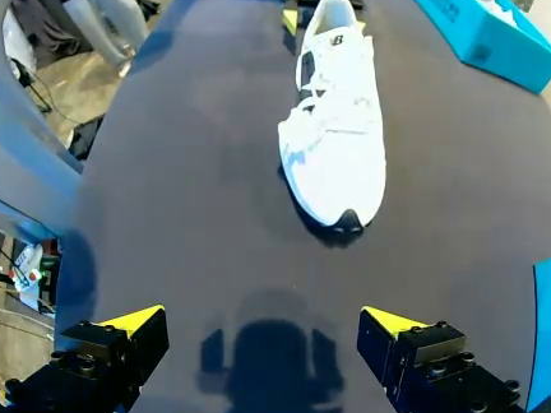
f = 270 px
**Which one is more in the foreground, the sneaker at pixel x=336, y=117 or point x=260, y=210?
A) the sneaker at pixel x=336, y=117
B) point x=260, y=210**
A)

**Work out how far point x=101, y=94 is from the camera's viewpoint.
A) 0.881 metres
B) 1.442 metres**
B)

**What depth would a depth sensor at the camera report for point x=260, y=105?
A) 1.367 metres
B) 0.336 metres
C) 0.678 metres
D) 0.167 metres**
B)

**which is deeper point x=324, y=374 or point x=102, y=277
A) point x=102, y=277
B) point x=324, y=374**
A)

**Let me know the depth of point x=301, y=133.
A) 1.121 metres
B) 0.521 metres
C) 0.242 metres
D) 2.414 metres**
C)

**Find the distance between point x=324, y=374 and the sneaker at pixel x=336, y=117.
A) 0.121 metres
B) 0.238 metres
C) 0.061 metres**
B)

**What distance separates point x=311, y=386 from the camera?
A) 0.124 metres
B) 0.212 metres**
B)

